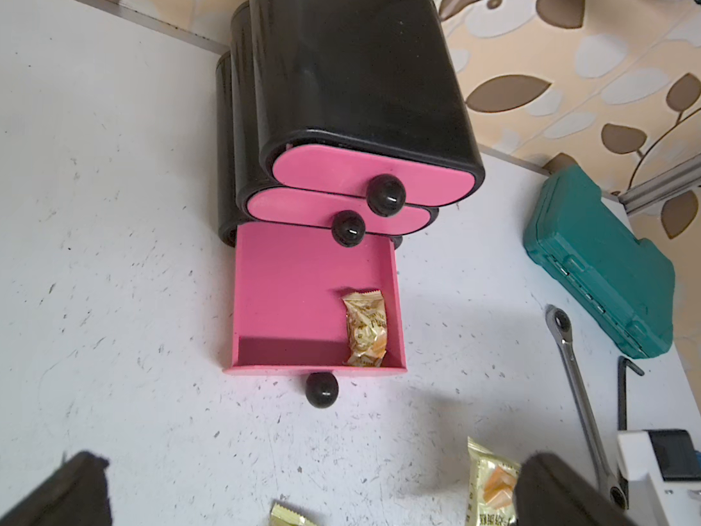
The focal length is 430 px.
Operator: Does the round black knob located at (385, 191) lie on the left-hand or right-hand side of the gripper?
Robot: Right.
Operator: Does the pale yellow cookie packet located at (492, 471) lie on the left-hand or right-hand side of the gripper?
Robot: Right.
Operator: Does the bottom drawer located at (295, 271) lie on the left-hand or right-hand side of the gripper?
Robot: Left.
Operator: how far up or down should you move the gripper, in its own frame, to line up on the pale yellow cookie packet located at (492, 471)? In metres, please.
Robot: 0.240 m down.
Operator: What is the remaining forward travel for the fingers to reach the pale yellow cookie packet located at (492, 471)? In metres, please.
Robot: 0.171 m.
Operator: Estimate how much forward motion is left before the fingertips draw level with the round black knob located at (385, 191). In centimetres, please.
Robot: 24.3 cm.
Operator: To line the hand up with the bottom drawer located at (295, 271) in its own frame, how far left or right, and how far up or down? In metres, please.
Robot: 0.022 m left, 0.142 m down.
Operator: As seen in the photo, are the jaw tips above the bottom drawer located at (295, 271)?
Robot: No.
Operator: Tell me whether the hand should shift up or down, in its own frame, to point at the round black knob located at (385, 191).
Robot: Down.
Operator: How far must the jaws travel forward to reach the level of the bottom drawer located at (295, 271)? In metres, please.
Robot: 0.308 m.
